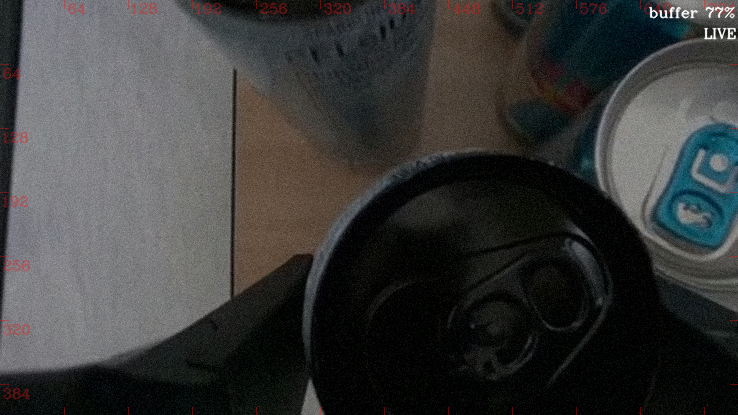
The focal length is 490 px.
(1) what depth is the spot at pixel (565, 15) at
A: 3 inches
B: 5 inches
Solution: B
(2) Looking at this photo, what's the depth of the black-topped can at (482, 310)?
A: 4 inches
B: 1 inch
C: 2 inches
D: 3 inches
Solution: D
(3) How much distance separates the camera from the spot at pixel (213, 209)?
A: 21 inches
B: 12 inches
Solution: B
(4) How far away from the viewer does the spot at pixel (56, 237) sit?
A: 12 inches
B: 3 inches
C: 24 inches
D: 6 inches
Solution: A
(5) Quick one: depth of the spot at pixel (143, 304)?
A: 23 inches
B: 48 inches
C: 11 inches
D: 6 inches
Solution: C
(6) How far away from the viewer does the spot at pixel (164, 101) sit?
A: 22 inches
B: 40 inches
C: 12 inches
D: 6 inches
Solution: C
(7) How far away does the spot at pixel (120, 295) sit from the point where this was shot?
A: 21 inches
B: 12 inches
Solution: B
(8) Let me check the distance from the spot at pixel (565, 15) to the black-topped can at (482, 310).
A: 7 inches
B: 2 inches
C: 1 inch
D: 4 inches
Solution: D
